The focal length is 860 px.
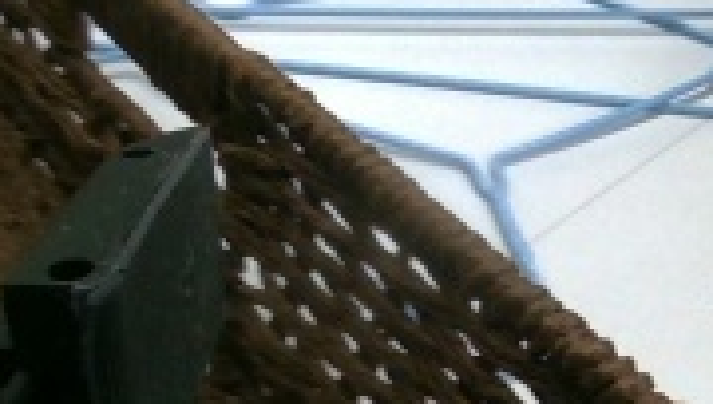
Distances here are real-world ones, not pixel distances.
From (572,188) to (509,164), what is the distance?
27 millimetres

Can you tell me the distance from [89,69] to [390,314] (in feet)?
0.466

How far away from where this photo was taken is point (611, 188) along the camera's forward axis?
34.2 centimetres

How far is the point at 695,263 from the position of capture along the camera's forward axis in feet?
1.038

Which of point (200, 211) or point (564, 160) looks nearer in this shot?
point (200, 211)

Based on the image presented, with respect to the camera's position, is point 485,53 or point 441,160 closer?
point 441,160

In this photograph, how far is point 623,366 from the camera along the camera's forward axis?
134mm

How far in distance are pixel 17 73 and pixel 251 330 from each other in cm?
13.3

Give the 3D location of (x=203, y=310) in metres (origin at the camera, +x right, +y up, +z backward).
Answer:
(-0.018, -0.013, -0.106)

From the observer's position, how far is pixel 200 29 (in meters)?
0.202

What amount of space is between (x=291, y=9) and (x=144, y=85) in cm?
8.3

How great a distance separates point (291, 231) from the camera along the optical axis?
0.200 metres

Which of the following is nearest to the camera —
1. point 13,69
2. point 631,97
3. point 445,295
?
point 445,295

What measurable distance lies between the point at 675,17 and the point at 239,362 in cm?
30.5

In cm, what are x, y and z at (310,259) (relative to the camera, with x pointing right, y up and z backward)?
(-1.0, -1.3, -19.7)

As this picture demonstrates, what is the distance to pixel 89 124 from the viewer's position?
10.44 inches

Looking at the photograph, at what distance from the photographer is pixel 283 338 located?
0.218 meters

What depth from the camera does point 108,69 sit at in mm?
370

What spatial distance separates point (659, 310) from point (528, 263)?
0.162 feet

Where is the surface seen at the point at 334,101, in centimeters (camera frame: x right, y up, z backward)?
(-0.8, 4.2, -36.6)

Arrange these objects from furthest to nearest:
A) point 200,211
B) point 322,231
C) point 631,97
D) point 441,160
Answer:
point 631,97 > point 441,160 > point 322,231 > point 200,211

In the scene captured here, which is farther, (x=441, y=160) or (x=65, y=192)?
(x=441, y=160)

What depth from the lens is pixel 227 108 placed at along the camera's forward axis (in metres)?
0.201
